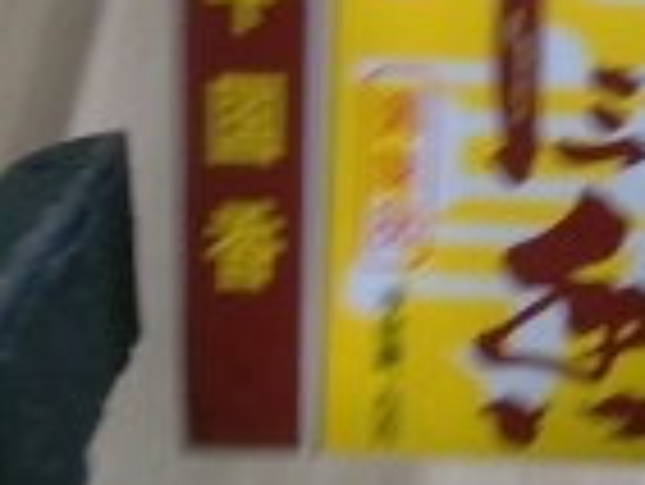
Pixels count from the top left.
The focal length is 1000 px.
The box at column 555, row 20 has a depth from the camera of 0.08 m.
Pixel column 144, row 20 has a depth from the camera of 0.22 m.
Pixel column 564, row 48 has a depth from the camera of 0.08 m.
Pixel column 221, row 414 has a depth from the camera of 0.09 m.
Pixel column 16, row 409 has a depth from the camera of 0.07 m.
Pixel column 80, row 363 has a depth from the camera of 0.08 m.
